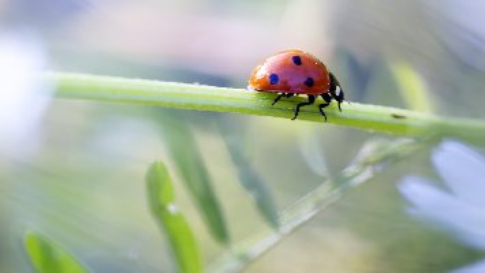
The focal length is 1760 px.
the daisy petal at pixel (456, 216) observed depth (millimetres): 124
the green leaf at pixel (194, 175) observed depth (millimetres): 133
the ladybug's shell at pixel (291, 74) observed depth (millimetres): 139
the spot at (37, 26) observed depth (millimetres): 179
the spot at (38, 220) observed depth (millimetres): 139
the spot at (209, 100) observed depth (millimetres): 119
